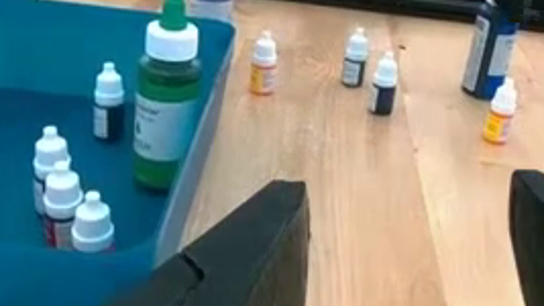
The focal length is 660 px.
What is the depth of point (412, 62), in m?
0.610
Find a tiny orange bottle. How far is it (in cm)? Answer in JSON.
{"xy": [504, 98], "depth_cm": 48.1}
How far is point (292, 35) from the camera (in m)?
0.635
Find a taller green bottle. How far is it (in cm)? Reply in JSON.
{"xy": [170, 66], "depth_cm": 34.4}
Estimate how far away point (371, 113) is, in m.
0.507
